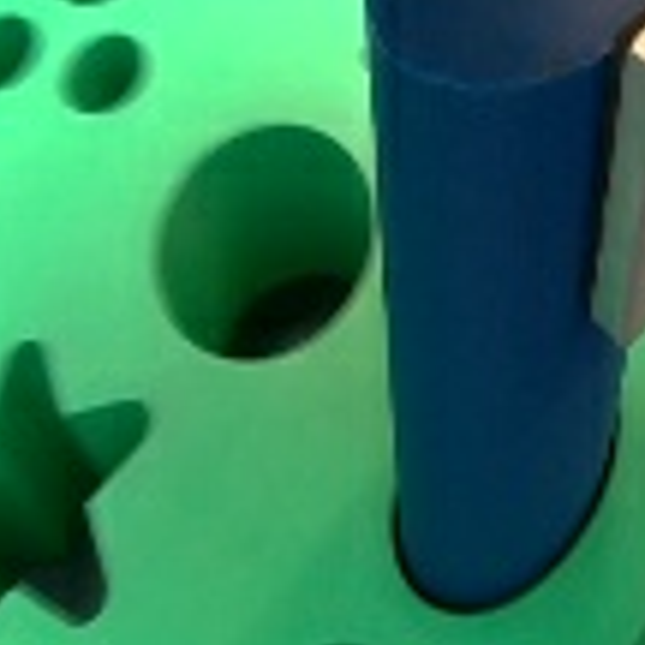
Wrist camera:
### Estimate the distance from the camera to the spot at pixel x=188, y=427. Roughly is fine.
21 centimetres

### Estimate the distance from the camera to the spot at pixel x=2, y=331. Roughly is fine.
23 centimetres

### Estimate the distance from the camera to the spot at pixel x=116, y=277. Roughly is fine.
23 centimetres

